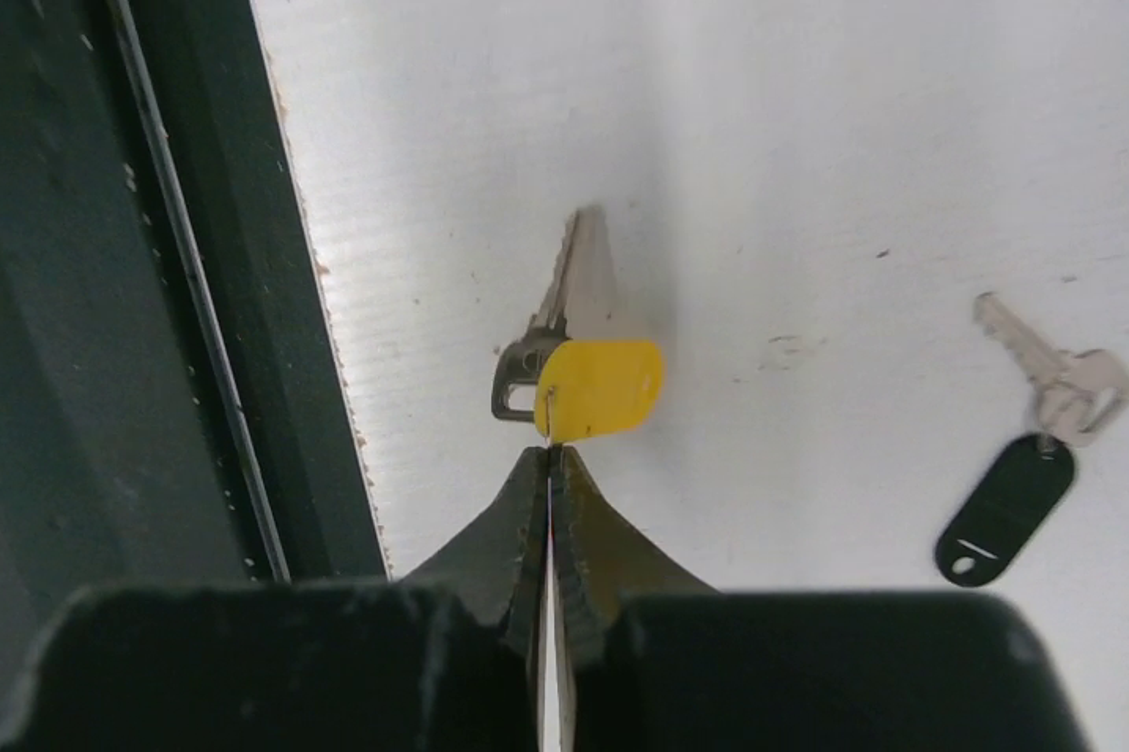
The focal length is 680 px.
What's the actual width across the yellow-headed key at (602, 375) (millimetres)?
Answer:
23 millimetres
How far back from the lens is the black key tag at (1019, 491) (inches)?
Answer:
7.2 inches
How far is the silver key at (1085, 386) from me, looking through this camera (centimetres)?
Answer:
17.8 centimetres
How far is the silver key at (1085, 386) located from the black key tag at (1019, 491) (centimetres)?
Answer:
3.2 centimetres
